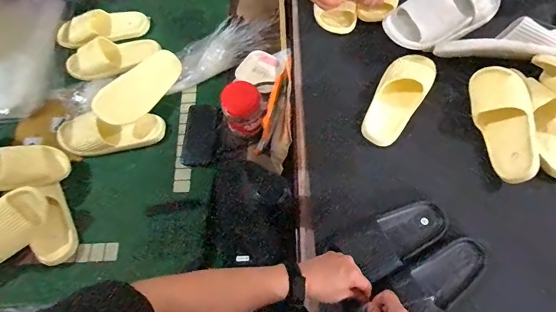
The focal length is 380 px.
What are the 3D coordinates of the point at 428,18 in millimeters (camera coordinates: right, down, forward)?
(338, -309, 825)

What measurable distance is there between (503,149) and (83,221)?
91.4 centimetres

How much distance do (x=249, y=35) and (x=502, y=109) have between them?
2.187 ft

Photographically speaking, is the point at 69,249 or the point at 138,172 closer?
the point at 69,249

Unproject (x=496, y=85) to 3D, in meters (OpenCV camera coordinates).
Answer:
(0.459, -0.148, 0.769)

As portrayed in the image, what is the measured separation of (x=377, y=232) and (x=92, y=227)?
2.034 ft

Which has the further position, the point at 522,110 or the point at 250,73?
the point at 250,73

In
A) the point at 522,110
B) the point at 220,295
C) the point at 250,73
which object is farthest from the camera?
the point at 250,73

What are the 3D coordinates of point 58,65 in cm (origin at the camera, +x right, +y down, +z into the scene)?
(-61.1, -25.4, 107.5)

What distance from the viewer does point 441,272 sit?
26.49 inches

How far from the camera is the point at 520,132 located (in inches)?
28.64

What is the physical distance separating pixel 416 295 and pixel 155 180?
2.027 ft

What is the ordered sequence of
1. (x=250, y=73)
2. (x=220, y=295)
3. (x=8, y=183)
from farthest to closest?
1. (x=250, y=73)
2. (x=8, y=183)
3. (x=220, y=295)

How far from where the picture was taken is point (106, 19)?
1.058 meters

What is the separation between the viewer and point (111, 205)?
889mm

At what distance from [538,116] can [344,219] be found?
48.5 cm

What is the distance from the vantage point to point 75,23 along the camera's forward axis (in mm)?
1030

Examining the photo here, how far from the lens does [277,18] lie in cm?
108.3

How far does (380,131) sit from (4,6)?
1016 mm

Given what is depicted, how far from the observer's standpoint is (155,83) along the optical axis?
0.949 m

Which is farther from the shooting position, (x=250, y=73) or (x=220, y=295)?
(x=250, y=73)

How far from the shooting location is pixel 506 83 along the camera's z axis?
2.498 ft

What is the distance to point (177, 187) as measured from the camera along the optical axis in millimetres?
897
